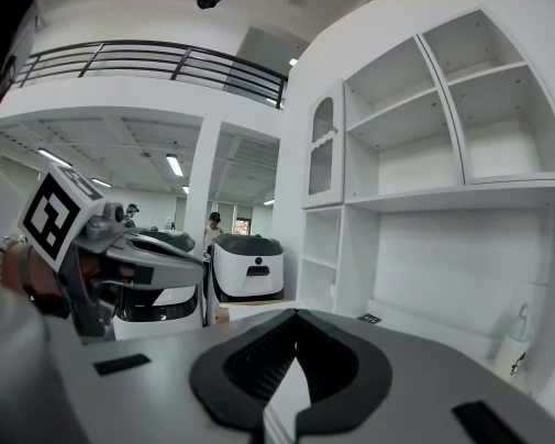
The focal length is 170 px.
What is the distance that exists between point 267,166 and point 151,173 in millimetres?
3261

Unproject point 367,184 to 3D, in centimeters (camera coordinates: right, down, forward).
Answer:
(39.9, -17.5, 66.9)

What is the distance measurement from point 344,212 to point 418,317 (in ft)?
1.693

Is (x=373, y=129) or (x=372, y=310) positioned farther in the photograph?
(x=372, y=310)

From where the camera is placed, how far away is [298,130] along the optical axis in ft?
5.198

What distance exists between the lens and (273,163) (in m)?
3.147

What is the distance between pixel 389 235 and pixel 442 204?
0.292 metres

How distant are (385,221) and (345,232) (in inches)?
9.94

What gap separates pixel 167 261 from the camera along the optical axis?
153 mm

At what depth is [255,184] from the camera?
13.824ft

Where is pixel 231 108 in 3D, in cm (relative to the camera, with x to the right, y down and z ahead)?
(-58.2, -137.2, 180.0)

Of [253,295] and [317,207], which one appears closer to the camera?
[317,207]

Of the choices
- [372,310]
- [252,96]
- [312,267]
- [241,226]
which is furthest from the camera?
[241,226]

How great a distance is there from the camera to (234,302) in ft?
3.390

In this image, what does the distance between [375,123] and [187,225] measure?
1733 millimetres

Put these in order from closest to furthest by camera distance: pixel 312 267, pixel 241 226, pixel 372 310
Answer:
pixel 372 310, pixel 312 267, pixel 241 226

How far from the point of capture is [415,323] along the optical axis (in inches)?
17.56

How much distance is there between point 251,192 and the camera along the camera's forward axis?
4.707 m

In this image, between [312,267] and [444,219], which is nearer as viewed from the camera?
[444,219]

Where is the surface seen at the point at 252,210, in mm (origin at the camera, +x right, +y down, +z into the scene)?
(-735, -337, 4826)

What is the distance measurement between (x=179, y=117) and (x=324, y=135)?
1.864 metres

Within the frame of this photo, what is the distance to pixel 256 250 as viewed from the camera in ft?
3.758

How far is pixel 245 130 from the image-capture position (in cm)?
194.0
